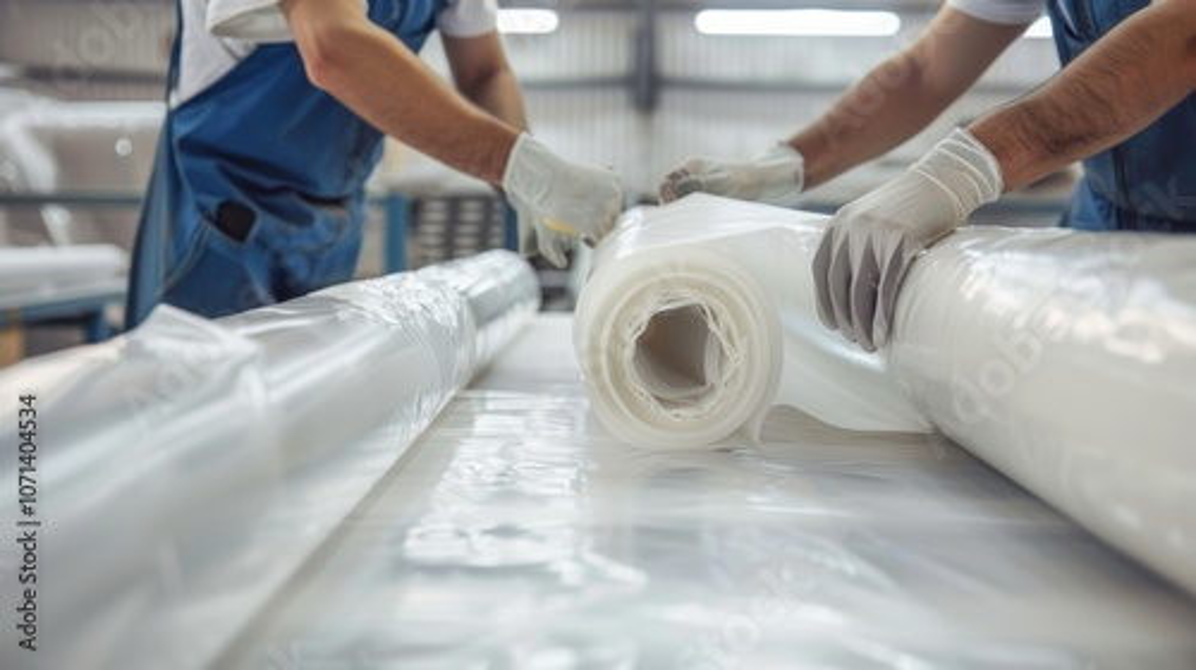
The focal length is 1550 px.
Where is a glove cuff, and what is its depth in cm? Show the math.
Position in the image: (965, 168)
Opposite edges: (931, 149), (998, 195)
Size in pixels = √((998 − 931)² + (195 − 149)²) = 81 px
Actual size ≈ 8.4 cm
Depth = focal length × actual size / size in pixels = 1550 × 8.4 / 81 = 160.7 cm
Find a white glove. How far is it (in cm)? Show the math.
Position in the image: (898, 235)
Opposite edges: (824, 321), (979, 142)
Size in pixels = √((979 − 824)² + (321 − 142)²) = 237 px
Actual size ≈ 24.4 cm
Depth = focal length × actual size / size in pixels = 1550 × 24.4 / 237 = 159.6 cm
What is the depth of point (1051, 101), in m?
1.611
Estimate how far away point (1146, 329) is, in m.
1.210
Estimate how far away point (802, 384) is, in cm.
171.1
